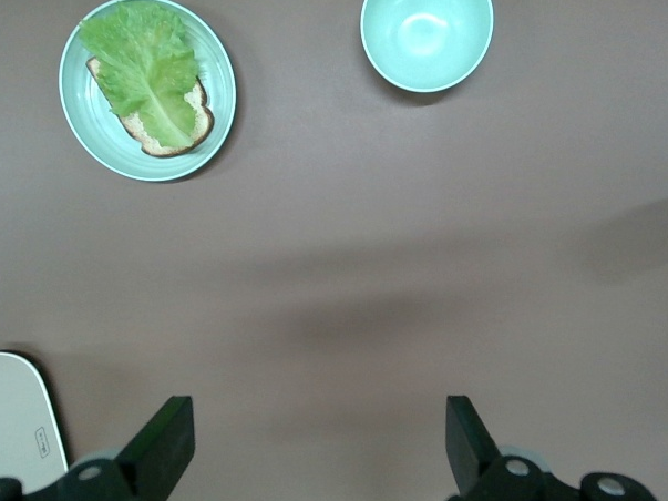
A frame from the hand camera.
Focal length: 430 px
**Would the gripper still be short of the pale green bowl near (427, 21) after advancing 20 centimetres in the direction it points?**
yes

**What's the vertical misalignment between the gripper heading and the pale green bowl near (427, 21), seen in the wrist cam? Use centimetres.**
27.9 up

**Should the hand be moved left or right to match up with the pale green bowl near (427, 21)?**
right

